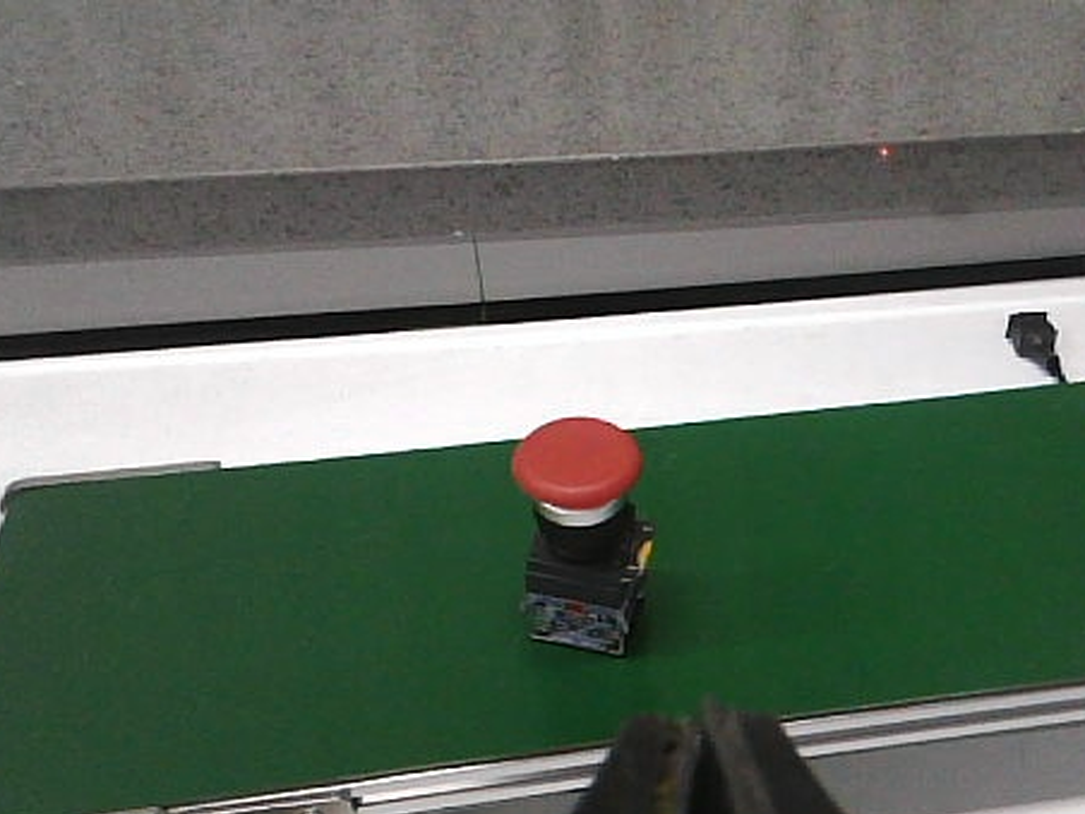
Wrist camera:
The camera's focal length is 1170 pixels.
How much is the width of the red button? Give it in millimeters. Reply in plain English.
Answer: It's about 38 mm across.
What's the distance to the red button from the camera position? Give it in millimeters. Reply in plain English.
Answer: The depth is 346 mm.
